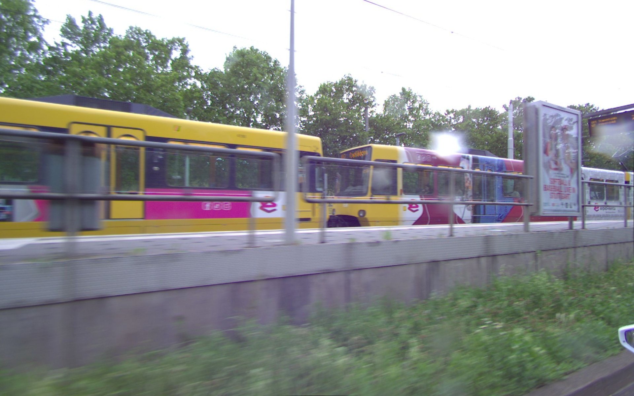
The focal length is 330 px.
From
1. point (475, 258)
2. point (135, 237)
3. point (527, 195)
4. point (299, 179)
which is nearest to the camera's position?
point (299, 179)

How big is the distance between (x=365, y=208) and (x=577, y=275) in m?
6.18

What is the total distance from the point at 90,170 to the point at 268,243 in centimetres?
155

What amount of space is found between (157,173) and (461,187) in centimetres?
1102

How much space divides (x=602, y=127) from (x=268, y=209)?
10.2m

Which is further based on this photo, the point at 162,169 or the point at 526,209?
the point at 162,169

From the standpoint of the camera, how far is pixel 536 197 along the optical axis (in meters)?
5.36

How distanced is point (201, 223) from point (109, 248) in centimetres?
529

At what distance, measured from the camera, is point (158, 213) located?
7742 millimetres

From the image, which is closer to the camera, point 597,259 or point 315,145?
point 597,259

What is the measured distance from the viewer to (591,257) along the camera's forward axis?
596 centimetres

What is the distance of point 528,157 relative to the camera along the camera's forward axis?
5423 mm

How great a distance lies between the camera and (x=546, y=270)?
494 cm

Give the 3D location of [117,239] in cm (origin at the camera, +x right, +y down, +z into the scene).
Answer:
(-233, 43, 375)

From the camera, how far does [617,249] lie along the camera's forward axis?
662cm

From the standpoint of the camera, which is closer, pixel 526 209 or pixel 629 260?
pixel 526 209

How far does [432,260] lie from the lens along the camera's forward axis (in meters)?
4.07

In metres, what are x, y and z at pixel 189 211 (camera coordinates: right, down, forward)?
(-3.24, 0.26, 8.10)

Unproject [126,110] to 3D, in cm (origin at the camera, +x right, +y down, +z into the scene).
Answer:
(-459, -208, 776)

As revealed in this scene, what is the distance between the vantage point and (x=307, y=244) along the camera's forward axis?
323 centimetres

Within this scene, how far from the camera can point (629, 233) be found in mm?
6807

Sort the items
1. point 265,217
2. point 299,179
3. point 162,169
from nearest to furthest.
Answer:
1. point 299,179
2. point 162,169
3. point 265,217

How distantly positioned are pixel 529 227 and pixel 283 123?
528 cm
